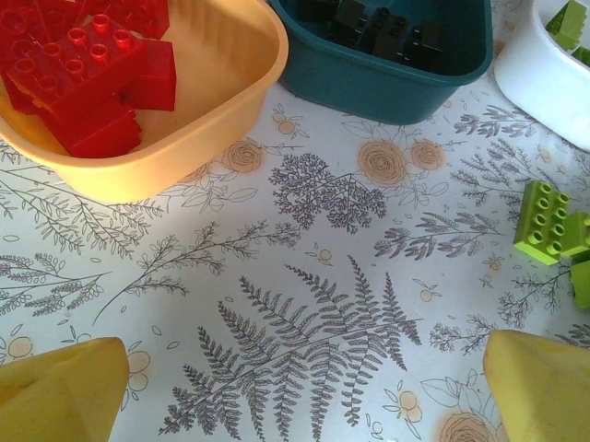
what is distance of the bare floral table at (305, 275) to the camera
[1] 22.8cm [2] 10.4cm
1
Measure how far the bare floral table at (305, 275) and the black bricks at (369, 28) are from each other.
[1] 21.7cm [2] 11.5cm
1
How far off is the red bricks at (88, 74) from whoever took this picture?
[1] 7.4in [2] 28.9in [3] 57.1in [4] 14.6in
1
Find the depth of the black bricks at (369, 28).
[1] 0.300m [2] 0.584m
1
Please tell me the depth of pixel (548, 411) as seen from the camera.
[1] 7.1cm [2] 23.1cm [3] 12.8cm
1
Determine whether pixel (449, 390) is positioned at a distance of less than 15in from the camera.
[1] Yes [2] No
1
